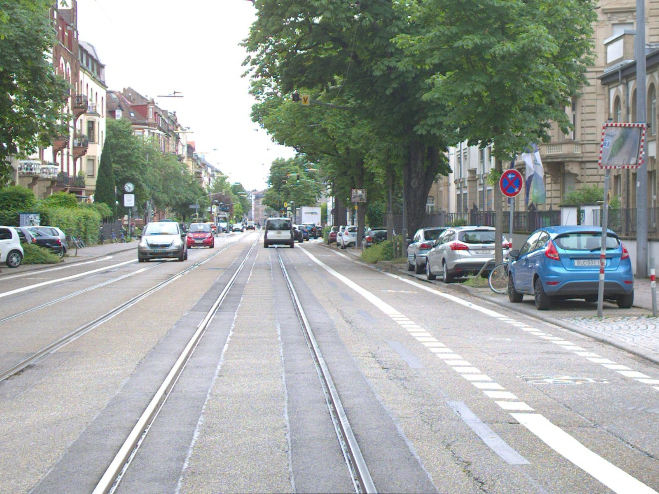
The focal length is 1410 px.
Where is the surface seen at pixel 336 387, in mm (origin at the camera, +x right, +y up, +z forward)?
(62, -1291, 13019)

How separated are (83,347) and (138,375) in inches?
122

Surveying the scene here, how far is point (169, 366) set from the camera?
47.8 ft

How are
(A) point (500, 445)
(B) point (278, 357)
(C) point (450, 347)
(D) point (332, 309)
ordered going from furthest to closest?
(D) point (332, 309) > (C) point (450, 347) > (B) point (278, 357) > (A) point (500, 445)

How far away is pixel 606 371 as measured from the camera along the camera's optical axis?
1508 centimetres

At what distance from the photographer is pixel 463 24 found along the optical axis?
1311 inches

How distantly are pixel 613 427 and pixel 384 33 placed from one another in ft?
130

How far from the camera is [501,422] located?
1099cm

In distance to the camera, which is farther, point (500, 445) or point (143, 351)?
point (143, 351)

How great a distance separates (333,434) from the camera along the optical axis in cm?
999

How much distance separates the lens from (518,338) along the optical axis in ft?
61.5

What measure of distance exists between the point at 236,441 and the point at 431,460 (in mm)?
1404

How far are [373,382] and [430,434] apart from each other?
10.1ft

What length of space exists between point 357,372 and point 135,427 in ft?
13.9

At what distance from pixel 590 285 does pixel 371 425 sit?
14.2 metres

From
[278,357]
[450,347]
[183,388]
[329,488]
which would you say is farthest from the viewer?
[450,347]

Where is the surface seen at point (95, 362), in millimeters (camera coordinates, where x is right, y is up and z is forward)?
(-2469, -1207, 14880)

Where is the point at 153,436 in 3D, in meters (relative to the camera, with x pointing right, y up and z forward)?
(-1.25, -1.34, 10.04)

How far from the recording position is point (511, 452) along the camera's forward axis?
30.6 feet

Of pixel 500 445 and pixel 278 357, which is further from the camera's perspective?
pixel 278 357

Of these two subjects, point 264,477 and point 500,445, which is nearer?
point 264,477

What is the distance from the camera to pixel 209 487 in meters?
7.95

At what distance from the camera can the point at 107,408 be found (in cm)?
1116
